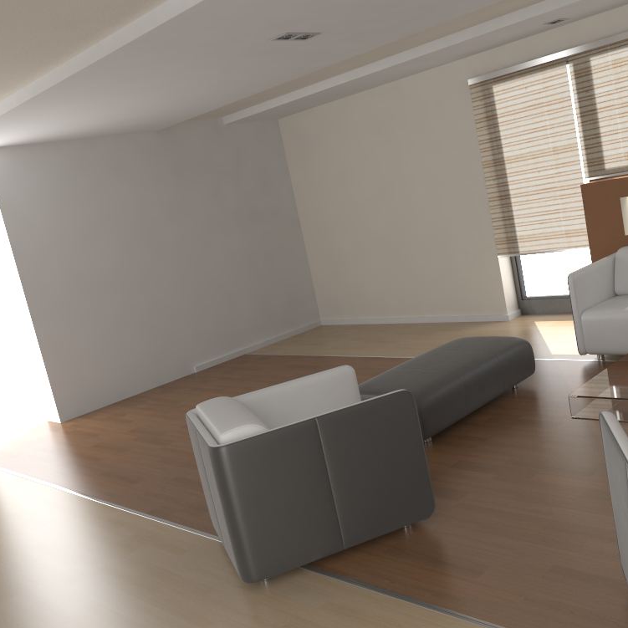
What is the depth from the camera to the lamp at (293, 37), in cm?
448.5
